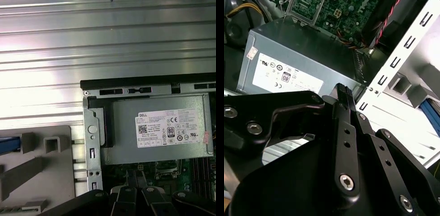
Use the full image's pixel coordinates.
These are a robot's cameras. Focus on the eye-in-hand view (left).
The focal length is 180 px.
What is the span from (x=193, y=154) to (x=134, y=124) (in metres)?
0.081

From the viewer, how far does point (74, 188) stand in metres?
0.370

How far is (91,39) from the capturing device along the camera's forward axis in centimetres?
38.5

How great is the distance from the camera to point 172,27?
1.236 feet

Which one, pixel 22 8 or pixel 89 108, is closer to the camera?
pixel 89 108

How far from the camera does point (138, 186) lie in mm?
125

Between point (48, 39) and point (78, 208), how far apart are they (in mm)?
377

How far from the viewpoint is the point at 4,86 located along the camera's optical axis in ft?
1.281

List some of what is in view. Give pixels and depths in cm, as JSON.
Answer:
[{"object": "grey holder", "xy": [54, 189], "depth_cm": 36.9}]

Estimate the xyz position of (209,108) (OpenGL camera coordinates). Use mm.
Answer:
(125, 0, -210)

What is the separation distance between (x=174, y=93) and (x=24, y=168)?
26.7 centimetres

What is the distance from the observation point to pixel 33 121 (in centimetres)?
38.3

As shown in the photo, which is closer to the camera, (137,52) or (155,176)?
(155,176)

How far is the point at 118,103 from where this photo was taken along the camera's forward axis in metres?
0.215

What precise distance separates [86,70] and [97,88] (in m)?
0.185

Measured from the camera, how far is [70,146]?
372mm

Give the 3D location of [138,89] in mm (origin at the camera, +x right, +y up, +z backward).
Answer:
(36, 21, -206)

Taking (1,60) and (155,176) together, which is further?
(1,60)
